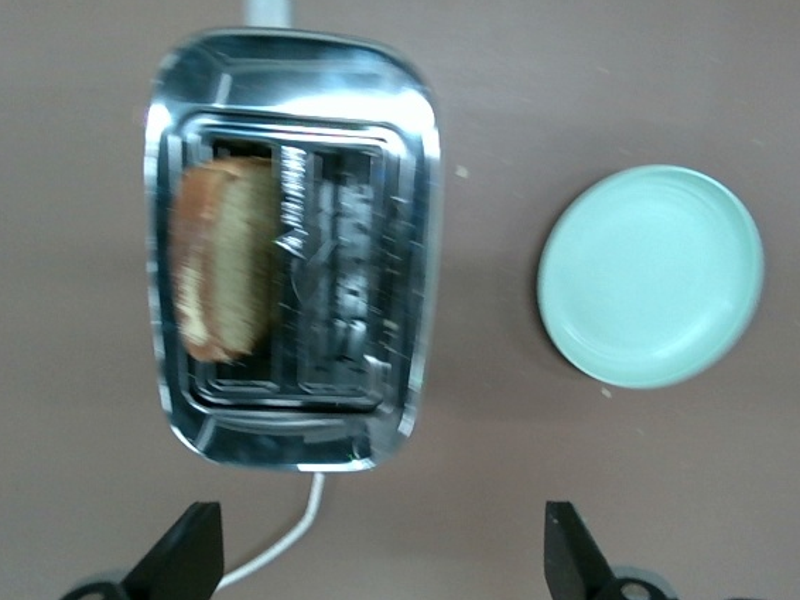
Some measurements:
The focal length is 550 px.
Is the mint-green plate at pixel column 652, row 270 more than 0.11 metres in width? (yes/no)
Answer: Yes
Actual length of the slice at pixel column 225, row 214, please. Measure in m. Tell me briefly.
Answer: Maybe 0.103 metres.
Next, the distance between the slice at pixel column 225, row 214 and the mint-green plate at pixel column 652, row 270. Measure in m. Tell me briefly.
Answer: I'd say 0.383 metres.
